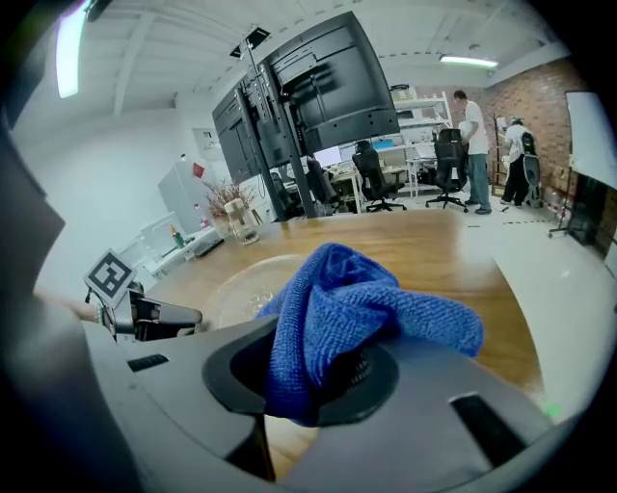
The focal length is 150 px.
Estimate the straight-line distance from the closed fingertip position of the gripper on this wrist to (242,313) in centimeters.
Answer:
16.2

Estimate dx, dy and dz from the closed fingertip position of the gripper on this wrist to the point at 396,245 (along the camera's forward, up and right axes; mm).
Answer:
(157, 54, 187)

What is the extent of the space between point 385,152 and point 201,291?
3520 millimetres

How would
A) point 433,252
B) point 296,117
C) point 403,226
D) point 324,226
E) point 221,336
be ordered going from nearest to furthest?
point 221,336
point 433,252
point 403,226
point 324,226
point 296,117

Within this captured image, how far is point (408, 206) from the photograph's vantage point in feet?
7.085

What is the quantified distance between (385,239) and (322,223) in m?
0.225

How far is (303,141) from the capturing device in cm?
64.0

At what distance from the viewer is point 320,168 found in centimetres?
176.0

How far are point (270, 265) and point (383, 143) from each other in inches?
127.40

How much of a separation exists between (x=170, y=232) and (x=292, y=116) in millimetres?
1124

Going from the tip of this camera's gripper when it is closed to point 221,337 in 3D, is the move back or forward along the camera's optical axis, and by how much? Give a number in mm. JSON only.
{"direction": "back", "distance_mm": 45}

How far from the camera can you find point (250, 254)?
1.411 ft

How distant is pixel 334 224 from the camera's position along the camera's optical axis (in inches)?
17.33

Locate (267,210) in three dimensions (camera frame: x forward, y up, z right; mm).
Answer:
(2961, 742, -804)

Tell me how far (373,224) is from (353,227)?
0.054m

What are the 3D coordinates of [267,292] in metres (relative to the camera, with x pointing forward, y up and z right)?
(0.248, -0.083, -0.068)

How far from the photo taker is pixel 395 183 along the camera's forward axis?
1.818 m

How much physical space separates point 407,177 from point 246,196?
3050 millimetres

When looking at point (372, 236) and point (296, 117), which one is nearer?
point (372, 236)

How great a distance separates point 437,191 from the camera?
229.4cm

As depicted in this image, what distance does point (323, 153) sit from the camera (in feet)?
8.197

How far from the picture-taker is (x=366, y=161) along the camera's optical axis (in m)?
1.716

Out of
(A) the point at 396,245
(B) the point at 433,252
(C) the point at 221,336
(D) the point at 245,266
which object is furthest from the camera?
(D) the point at 245,266

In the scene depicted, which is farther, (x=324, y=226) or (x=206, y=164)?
(x=206, y=164)

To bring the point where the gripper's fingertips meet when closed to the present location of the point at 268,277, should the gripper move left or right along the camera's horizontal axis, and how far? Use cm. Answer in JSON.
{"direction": "left", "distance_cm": 6.8}

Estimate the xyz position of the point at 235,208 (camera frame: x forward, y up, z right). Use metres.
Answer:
(0.453, 0.125, -0.234)

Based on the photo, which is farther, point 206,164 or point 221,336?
point 206,164
